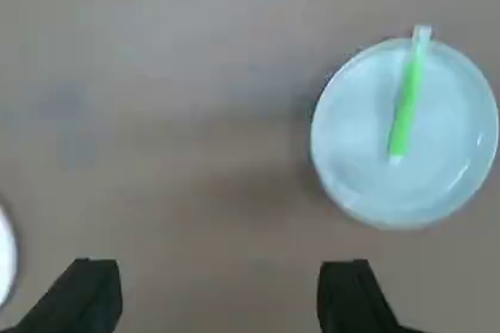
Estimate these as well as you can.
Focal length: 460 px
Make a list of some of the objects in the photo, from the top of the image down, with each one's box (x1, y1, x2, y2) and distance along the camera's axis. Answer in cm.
- green marker: [388, 25, 432, 161]; 45.2 cm
- white plate: [310, 39, 499, 228]; 46.4 cm

